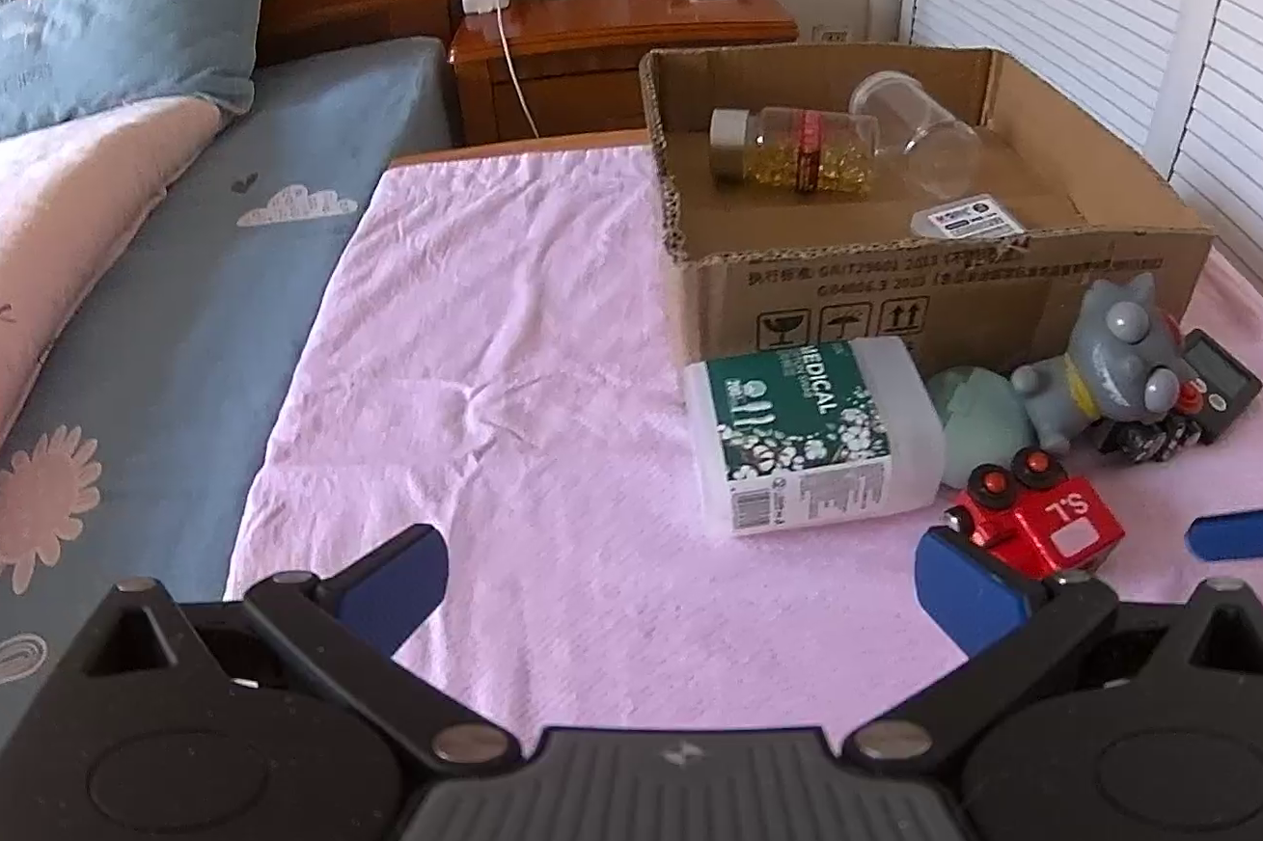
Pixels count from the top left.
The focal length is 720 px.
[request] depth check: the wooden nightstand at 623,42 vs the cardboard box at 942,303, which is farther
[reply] wooden nightstand
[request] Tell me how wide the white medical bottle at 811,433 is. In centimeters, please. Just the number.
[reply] 8.3
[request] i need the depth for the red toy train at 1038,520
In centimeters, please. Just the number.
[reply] 21.8
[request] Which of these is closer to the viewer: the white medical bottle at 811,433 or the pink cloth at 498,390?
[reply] white medical bottle
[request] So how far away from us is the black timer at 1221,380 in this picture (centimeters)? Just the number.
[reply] 28.9
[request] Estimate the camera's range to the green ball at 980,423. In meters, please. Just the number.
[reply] 0.258
